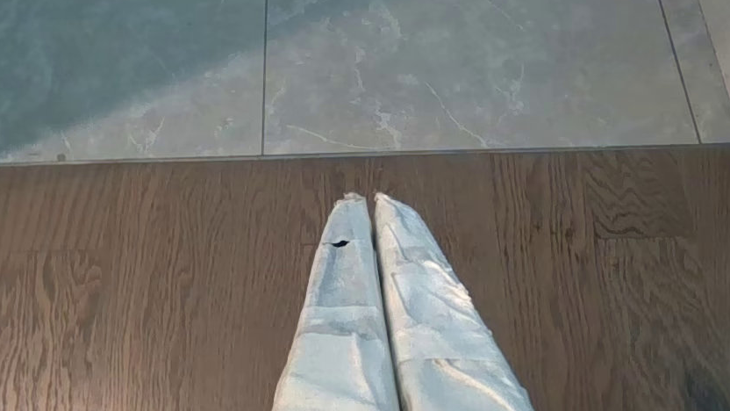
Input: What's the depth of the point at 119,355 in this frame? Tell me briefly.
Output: Approximately 0.667 metres.
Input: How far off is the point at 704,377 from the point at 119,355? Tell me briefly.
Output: Around 0.708 metres, point to point.
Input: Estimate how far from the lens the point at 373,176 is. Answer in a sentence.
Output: The depth is 0.789 metres.
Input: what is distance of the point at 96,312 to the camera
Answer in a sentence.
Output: It's 0.686 metres away.
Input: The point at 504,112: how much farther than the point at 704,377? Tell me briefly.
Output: Around 0.138 metres, I think.
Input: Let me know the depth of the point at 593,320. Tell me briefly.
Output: Maybe 0.725 metres.
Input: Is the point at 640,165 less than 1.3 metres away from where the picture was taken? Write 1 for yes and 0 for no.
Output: 1
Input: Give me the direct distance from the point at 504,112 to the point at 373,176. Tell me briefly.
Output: About 0.216 metres apart.
